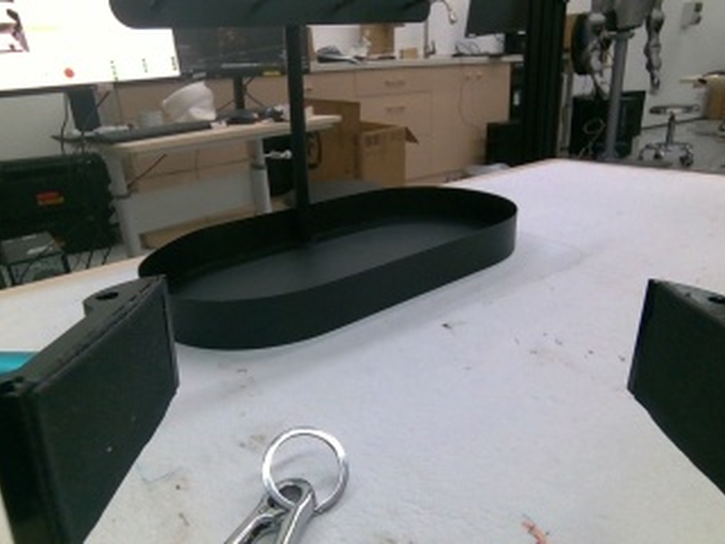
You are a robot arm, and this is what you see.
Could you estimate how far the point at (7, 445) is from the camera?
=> Depth: 5.2 cm.
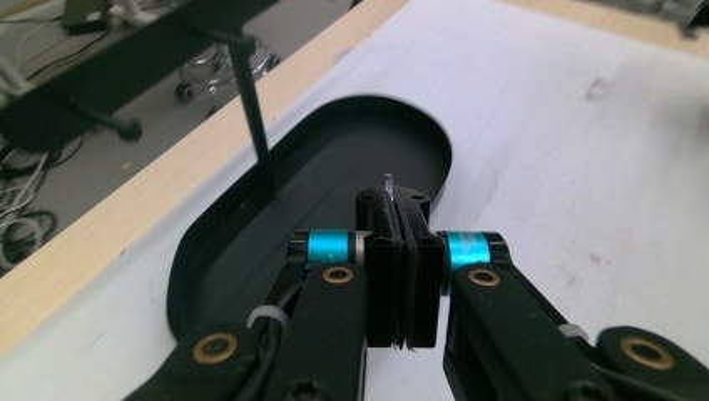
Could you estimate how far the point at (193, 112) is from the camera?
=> Depth: 136.4 cm.
